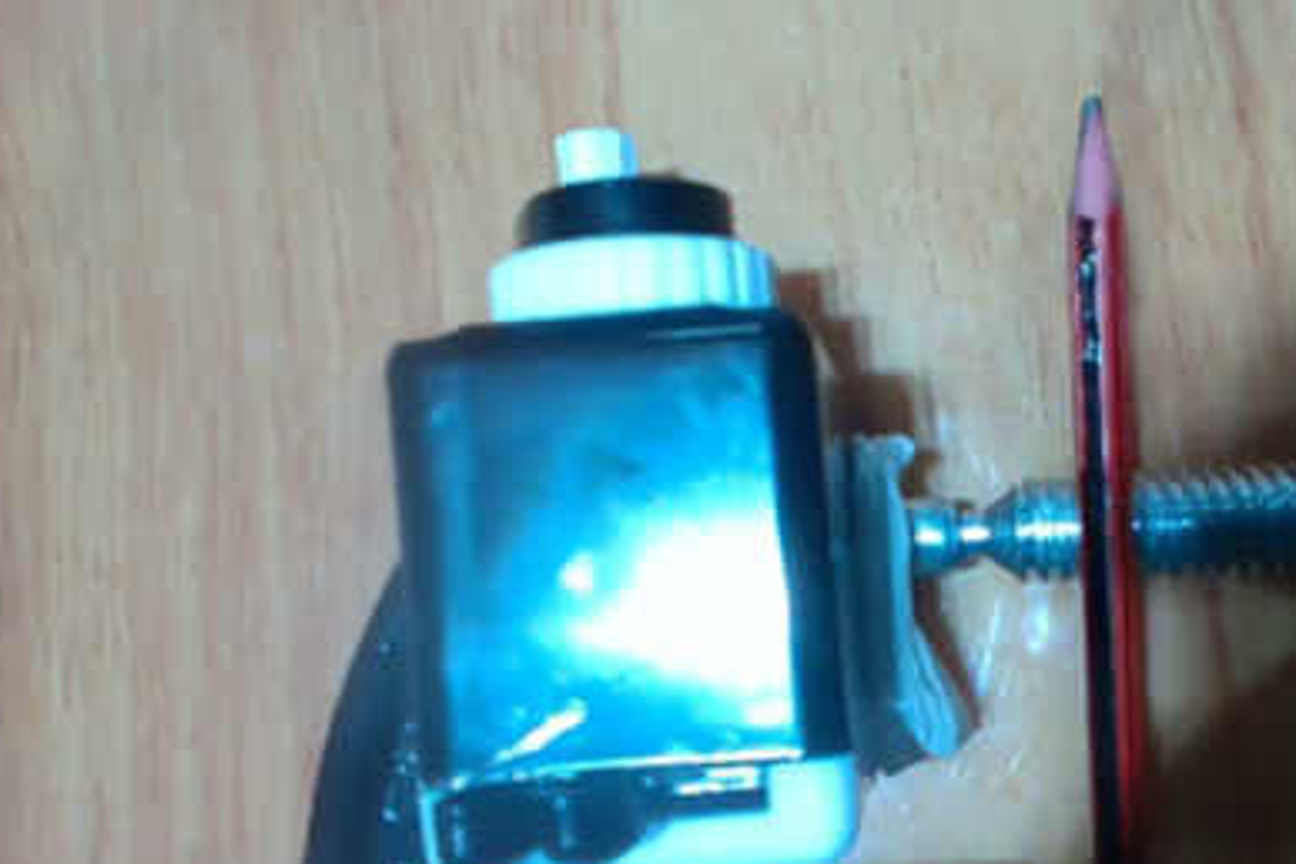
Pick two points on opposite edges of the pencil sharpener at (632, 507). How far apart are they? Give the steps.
Actual span ≈ 4.4 cm
Edge pixels: (402, 524), (839, 492)
Apparent span = √((839 − 402)² + (524 − 492)²) = 438 px
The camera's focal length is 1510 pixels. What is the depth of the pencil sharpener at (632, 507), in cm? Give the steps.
Distance = focal length × actual span / apparent span = 1510 × 4.4 / 438 = 15.2 cm
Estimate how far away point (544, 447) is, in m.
0.151
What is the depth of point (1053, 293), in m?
0.229
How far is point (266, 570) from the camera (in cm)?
23.8
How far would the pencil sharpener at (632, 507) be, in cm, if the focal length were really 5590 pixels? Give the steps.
Distance = focal length × actual span / apparent span = 5590 × 4.4 / 438 = 56.2 cm
